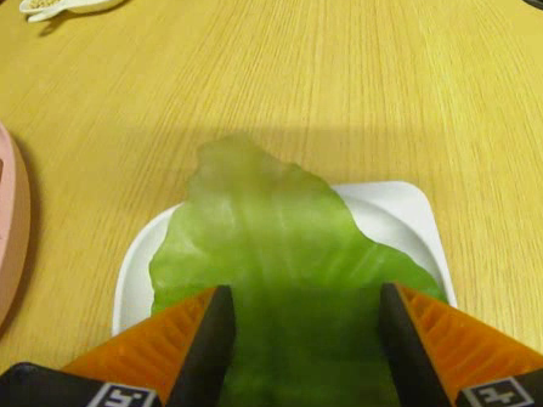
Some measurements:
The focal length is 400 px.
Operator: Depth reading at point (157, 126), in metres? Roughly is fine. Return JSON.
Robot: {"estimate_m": 0.23}
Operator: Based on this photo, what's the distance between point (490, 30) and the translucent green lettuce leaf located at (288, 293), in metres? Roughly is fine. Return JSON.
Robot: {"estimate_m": 0.29}
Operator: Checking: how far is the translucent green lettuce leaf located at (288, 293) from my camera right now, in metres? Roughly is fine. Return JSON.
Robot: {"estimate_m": 0.16}
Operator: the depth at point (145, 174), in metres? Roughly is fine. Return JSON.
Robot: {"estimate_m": 0.21}
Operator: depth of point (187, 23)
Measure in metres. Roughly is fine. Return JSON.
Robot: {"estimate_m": 0.30}
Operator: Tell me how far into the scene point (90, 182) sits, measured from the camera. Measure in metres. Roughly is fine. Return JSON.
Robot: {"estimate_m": 0.21}
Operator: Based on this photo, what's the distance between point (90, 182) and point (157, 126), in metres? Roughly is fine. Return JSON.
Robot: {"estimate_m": 0.06}
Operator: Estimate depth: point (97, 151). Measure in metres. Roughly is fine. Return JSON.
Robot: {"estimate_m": 0.23}
